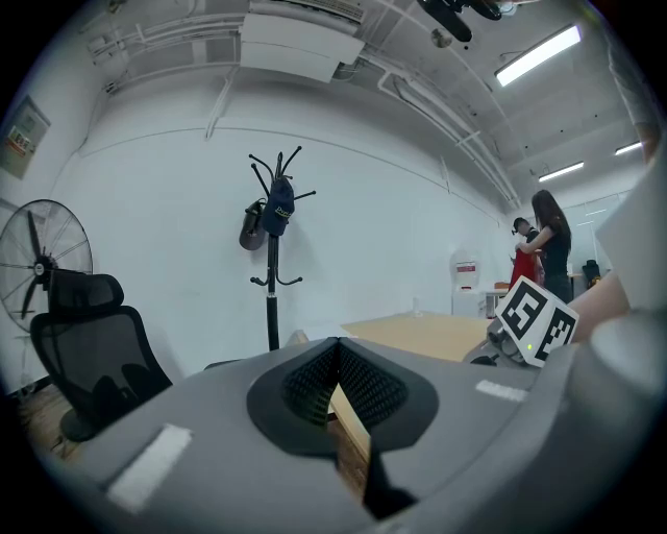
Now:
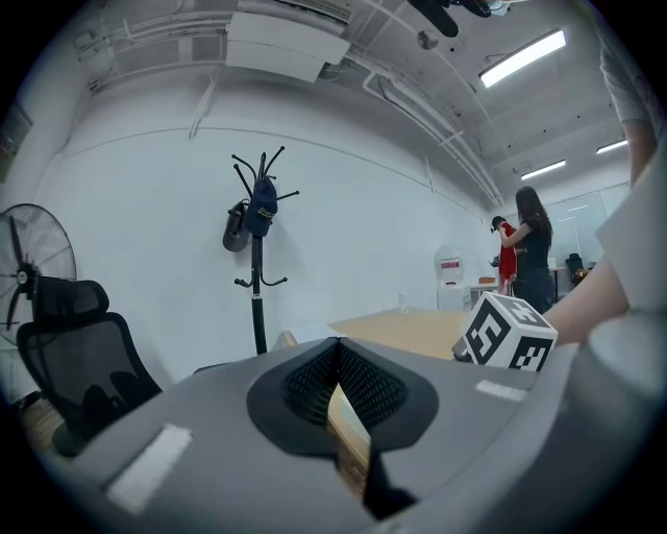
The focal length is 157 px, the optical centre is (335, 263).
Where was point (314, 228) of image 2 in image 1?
[329, 229]
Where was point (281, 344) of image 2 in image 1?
[294, 343]
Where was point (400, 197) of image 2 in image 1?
[417, 198]
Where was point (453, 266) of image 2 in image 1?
[469, 270]
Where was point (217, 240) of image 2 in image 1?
[233, 239]
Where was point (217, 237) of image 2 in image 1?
[233, 235]
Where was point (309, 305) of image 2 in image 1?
[322, 305]
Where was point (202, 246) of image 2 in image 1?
[219, 244]
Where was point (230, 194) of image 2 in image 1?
[247, 193]
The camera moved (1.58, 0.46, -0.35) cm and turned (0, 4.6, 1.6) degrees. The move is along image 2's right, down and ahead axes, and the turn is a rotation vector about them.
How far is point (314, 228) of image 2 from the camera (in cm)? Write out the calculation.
Match in image 1: (329, 229)
Lens distortion: small
Without the rotation = (329, 229) rotated by (0, -4.6, -1.6) degrees = (315, 229)
Disparity in x = 315 − 314 = 1 px, too small to triangulate
Depth by eye ≈ 100.8 cm
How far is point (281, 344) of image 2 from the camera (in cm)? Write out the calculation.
Match in image 1: (294, 343)
Lens distortion: too large to triangulate
Depth by eye ≈ 80.0 cm
